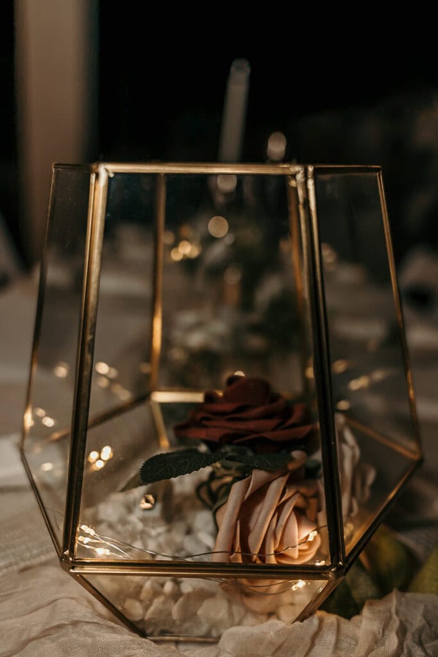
Tell me how far into the scene the gold metal frame sits, measured from the camera. (in cm) The gold metal frame sits about 37.7 cm away.
Guess how far pixel (244, 541) is from the lens. (in cm) Its depth is about 36.5 cm.
Report the depth value at the white candle. (in cm) Roughly 74.4 cm.
How much distance separates the camera from the brass frame edge located at (323, 371) in cm? It's 37.7 cm away.
Depth to pixel (266, 254), please. (in cm) It's roughly 66.4 cm from the lens.
For this image, determine the depth of pixel (367, 478). (in cm) The camera is 42.1 cm from pixel (367, 478).
Please tell me the depth of pixel (262, 446) as seen from the camera. (in cm) Around 39.8 cm.
